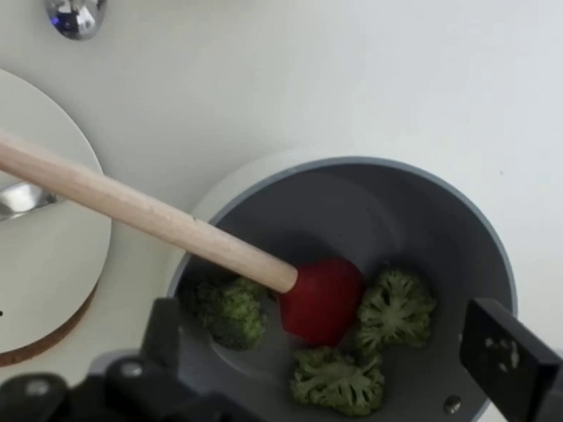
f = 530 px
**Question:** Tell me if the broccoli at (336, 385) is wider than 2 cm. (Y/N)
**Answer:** Y.

